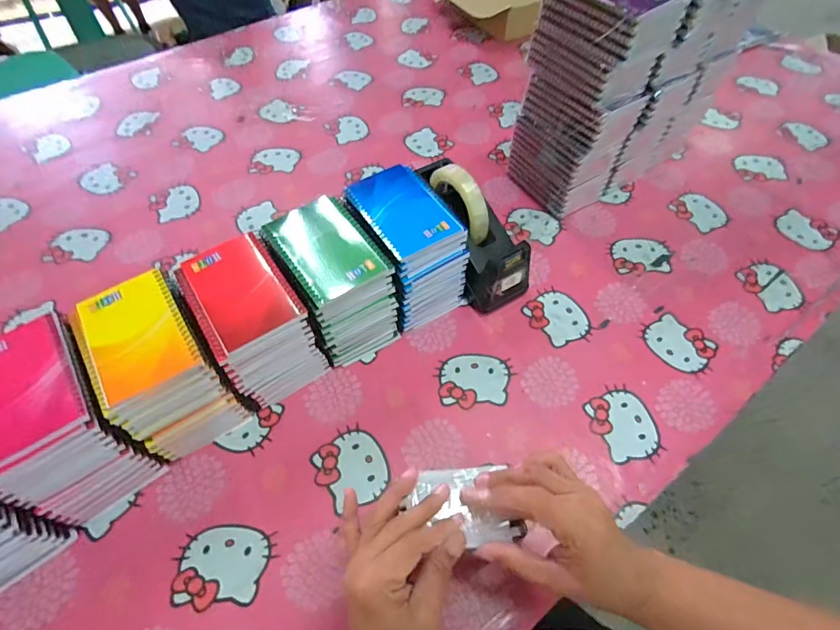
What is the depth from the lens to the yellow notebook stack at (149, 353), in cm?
47.0
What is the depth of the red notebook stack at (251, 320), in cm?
50.1
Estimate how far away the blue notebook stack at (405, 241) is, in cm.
56.4
